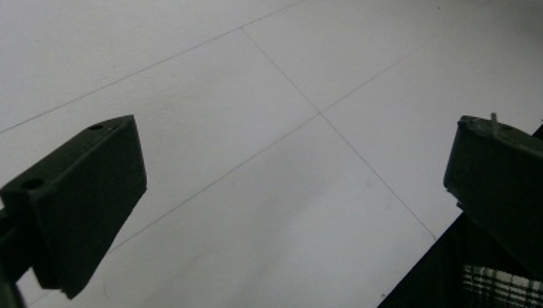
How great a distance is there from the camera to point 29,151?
0.17 metres

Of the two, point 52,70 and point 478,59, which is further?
point 478,59

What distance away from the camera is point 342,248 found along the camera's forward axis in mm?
175

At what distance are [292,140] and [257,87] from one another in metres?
0.05

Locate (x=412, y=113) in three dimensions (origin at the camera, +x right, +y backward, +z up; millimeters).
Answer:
(104, -226, 30)

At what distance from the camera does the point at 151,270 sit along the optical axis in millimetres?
156

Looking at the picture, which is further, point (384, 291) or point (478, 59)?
point (478, 59)

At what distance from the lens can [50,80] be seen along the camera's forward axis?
193mm

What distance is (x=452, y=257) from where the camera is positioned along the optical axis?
0.599 feet

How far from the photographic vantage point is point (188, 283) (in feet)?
0.51

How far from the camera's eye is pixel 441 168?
0.685 feet

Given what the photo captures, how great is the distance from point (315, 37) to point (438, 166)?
132 millimetres

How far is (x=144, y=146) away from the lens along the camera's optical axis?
18.4 cm

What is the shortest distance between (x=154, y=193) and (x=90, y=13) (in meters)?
0.15

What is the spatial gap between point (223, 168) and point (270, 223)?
1.67 inches

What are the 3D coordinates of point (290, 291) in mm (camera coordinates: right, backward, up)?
(10, -161, -72)

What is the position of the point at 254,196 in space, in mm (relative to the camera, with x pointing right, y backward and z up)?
(-10, -181, -25)

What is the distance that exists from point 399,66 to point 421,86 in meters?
0.02

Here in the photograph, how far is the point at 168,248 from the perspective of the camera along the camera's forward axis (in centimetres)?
16.1

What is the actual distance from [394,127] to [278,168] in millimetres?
91

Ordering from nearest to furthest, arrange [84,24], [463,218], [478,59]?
[463,218], [84,24], [478,59]

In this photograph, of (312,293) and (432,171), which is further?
(432,171)

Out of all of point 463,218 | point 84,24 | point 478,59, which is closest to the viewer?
point 463,218
